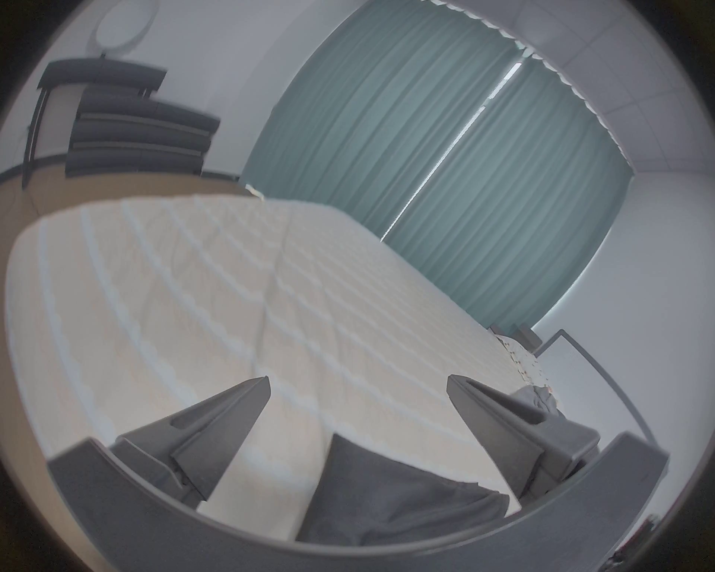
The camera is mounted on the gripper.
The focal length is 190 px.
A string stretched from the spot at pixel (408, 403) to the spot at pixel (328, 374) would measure 0.15m.
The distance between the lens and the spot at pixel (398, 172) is 1.39m.
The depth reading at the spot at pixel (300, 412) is 0.18m.
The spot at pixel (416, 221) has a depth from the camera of 1.49m.
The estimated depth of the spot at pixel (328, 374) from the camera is 0.24m.
